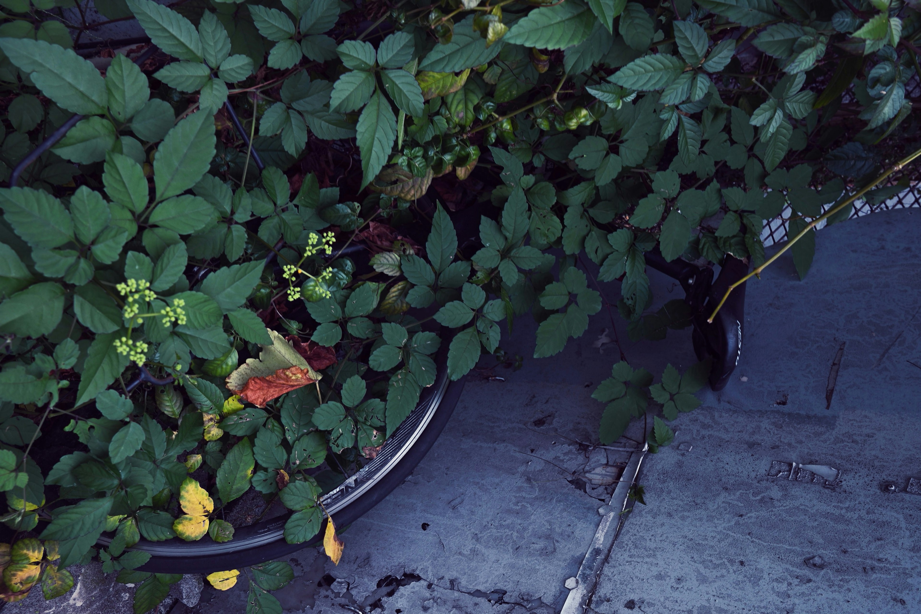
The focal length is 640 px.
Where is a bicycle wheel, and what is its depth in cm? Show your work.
Position in the image: (333, 501)
Opposite edges: (140, 570), (463, 382)
Apparent span = sqrt((463 - 140)**2 + (570 - 382)**2) = 374 px
Physical span ~ 38.4 cm
Distance from the camera = focal length * physical span / apparent span = 640 * 38.4 / 374 = 65.7 cm
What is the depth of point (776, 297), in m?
0.812
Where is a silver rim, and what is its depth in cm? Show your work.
Position in the image: (329, 498)
Opposite edges: (102, 545), (445, 390)
Apparent span = sqrt((445 - 102)**2 + (545 - 390)**2) = 376 px
Physical span ~ 38.9 cm
Distance from the camera = focal length * physical span / apparent span = 640 * 38.9 / 376 = 66.2 cm
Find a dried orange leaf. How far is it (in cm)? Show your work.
Position in the image: (272, 373)
Opposite edges: (230, 389), (304, 359)
Apparent span = sqrt((304 - 230)**2 + (389 - 359)**2) = 80 px
Physical span ~ 7.1 cm
Distance from the camera = focal length * physical span / apparent span = 640 * 7.1 / 80 = 56.8 cm
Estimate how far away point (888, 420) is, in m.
0.712
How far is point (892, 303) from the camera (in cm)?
77.5
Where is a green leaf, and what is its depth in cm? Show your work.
Position in the image: (376, 136)
Opposite edges: (369, 182), (380, 92)
Apparent span = sqrt((380 - 369)**2 + (182 - 92)**2) = 91 px
Physical span ~ 6.8 cm
Distance from the camera = focal length * physical span / apparent span = 640 * 6.8 / 91 = 47.8 cm
